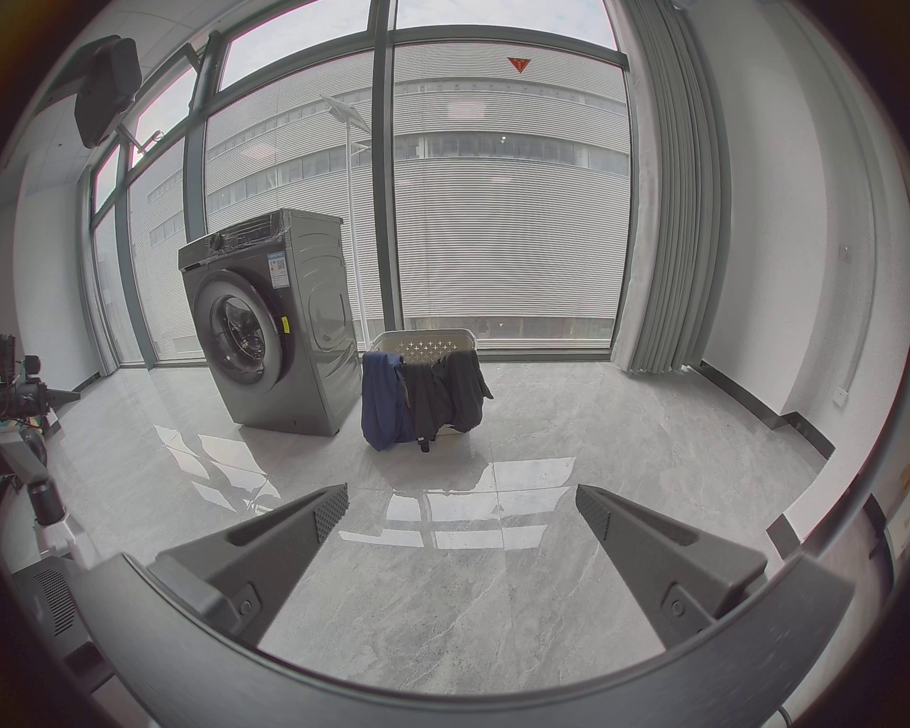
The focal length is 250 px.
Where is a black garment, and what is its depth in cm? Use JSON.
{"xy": [462, 377], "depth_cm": 77.4}
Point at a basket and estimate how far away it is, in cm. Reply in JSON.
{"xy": [422, 345], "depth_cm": 101.9}
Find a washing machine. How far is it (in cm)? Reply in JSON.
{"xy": [267, 281], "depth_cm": 63.3}
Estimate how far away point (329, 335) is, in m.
0.88
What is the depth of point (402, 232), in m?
1.28
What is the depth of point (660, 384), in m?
1.21
